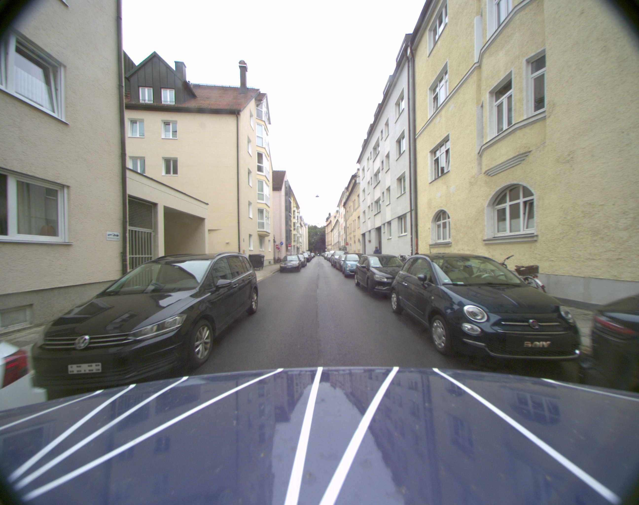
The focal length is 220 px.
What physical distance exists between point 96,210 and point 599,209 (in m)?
11.6

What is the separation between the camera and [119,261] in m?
6.37

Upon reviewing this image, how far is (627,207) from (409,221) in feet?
33.0

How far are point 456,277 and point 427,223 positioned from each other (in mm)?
8023

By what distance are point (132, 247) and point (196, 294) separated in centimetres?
633

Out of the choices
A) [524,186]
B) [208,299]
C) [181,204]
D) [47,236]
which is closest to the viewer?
[208,299]

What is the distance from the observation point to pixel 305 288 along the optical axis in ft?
35.1

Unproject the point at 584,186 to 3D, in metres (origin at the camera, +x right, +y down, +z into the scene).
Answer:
(5.71, -1.48, 4.85)

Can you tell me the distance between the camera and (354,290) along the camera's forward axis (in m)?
9.91

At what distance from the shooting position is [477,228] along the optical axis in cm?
818

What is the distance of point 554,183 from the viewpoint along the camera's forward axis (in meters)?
5.45

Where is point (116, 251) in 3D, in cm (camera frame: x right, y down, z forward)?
(-580, -11, 637)

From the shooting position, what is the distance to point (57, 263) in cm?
495

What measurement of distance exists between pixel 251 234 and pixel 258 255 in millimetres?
2060

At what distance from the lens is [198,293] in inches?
144

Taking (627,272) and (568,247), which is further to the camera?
(568,247)

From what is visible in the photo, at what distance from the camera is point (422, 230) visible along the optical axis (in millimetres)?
12649

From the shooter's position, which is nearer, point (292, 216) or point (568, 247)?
point (568, 247)

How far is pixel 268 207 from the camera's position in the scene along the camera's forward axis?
23.2 metres

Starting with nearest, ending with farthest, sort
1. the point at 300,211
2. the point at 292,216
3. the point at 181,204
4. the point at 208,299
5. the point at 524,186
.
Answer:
1. the point at 208,299
2. the point at 524,186
3. the point at 181,204
4. the point at 292,216
5. the point at 300,211

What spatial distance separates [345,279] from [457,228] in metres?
6.43

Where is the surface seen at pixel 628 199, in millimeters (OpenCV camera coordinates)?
(5722, -1022, 4171)
